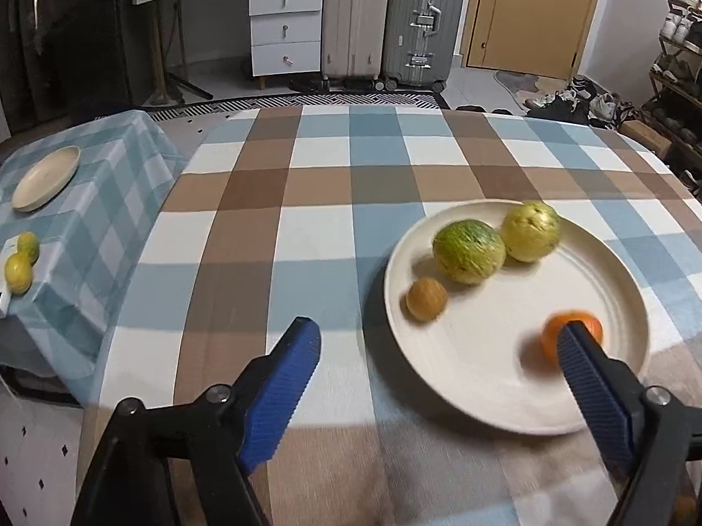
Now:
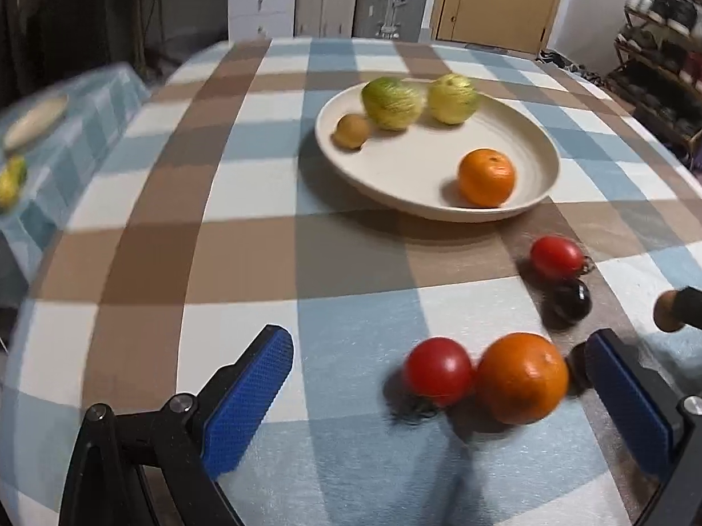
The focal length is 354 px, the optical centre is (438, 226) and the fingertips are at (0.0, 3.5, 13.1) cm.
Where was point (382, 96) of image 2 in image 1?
[460, 255]
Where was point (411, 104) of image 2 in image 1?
[492, 263]
